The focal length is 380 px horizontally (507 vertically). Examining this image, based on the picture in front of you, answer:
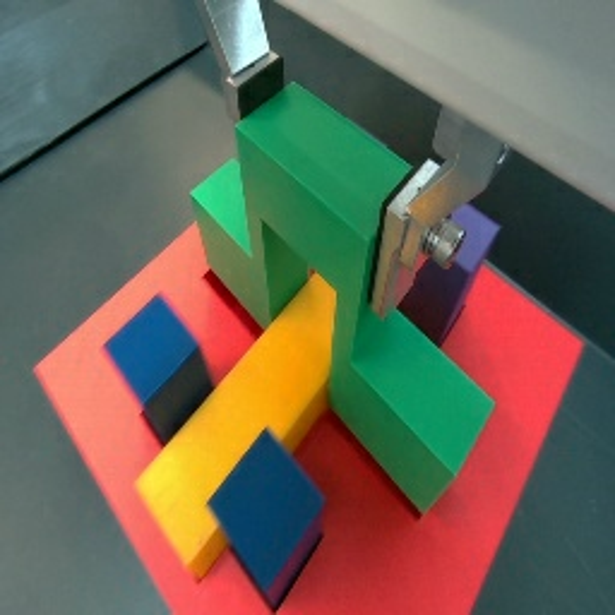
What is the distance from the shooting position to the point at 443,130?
0.327ft

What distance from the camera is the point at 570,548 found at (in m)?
0.226

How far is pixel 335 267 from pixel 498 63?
0.074 m

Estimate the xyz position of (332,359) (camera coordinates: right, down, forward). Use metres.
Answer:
(0.014, 0.018, 0.168)

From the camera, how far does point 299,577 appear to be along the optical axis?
17.1 cm

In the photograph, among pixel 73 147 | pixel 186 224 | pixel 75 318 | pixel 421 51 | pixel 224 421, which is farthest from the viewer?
pixel 73 147

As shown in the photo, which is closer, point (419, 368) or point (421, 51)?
point (421, 51)

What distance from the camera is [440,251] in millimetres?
106

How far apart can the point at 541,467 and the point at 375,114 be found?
25.6 cm

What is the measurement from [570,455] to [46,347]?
37.9 centimetres

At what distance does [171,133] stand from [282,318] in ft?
0.875

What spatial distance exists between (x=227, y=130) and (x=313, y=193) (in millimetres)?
303

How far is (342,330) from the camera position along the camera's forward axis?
5.84 inches

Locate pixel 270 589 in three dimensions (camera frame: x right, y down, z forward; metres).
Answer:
(-0.010, 0.071, 0.125)

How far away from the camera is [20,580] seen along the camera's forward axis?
0.709 feet

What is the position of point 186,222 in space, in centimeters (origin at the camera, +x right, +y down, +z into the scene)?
(-10.3, -5.7, 33.6)

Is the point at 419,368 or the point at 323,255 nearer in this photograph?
the point at 323,255

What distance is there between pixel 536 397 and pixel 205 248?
0.202 meters

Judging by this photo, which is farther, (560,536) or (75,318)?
(75,318)

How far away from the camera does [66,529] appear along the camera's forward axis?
228 mm

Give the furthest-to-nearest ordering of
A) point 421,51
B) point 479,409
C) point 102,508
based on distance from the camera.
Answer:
1. point 102,508
2. point 479,409
3. point 421,51

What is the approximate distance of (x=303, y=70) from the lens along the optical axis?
388 mm

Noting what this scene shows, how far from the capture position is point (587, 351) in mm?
284
